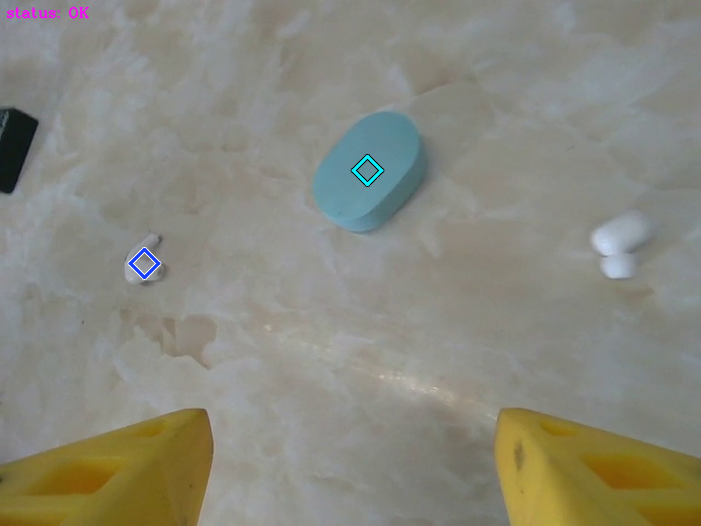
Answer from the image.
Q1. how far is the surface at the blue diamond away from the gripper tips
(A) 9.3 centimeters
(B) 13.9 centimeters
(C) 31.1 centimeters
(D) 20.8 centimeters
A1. (D) 20.8 centimeters

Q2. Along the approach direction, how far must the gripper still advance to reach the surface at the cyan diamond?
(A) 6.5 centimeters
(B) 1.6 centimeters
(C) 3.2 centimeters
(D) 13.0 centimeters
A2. (D) 13.0 centimeters

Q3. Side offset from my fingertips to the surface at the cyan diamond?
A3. Right 0.8 centimeters.

